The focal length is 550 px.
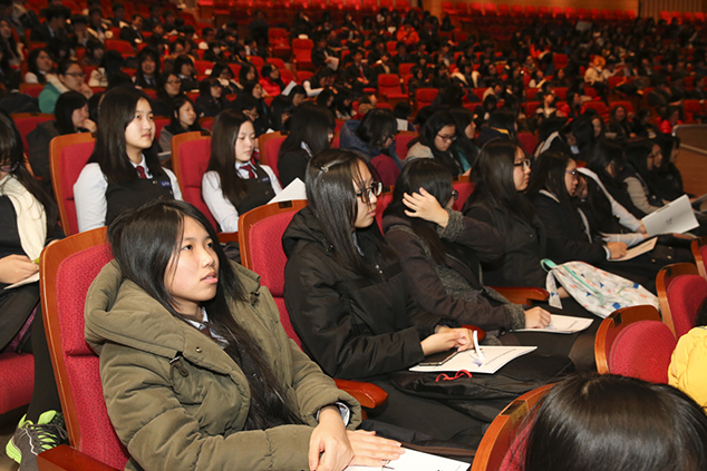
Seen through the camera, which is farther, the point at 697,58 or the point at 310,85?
the point at 697,58

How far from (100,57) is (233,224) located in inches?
185

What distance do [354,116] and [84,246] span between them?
4800mm

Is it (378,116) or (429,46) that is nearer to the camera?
(378,116)

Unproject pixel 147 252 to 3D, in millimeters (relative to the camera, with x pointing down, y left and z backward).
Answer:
(36, 446, -1202)

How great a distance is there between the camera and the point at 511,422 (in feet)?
2.92

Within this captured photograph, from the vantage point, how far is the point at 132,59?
6.53 metres

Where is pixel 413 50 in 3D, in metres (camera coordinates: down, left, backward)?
(-3.91, -1.26, -11.73)

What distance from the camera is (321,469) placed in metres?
1.08

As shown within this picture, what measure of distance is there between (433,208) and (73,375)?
125 cm

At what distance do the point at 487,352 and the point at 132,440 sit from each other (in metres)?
1.03

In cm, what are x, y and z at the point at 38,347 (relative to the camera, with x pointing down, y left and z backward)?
(31, 87, -153)

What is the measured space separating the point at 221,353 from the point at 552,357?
940 millimetres

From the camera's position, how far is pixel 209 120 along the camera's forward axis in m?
4.61

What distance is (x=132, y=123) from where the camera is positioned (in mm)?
2282

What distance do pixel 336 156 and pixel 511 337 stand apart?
87 cm

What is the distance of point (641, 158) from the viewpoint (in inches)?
165

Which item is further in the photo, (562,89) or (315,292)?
(562,89)

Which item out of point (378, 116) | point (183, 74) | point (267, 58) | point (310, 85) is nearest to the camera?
point (378, 116)

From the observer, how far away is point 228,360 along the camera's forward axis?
116 centimetres

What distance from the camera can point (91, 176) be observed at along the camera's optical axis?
2259 mm

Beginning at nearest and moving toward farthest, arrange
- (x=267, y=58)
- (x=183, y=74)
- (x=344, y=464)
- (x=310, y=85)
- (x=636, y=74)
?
1. (x=344, y=464)
2. (x=183, y=74)
3. (x=310, y=85)
4. (x=267, y=58)
5. (x=636, y=74)

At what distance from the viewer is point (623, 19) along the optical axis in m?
15.8
